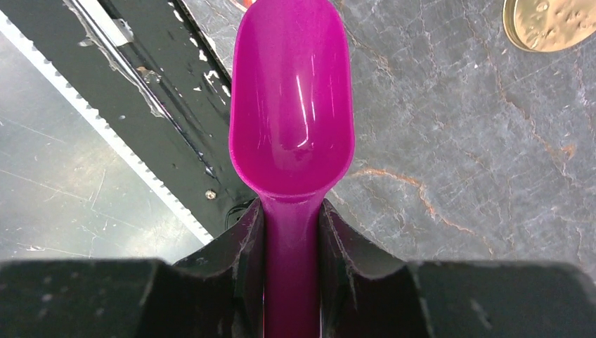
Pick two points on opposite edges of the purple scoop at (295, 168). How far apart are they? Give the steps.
True size ≈ 4.9 cm
Edges: (235, 168), (346, 168)
Size in pixels = 346 - 235 = 111 px
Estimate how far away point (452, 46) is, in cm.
25.3
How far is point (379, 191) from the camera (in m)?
0.331
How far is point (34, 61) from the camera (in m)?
0.245
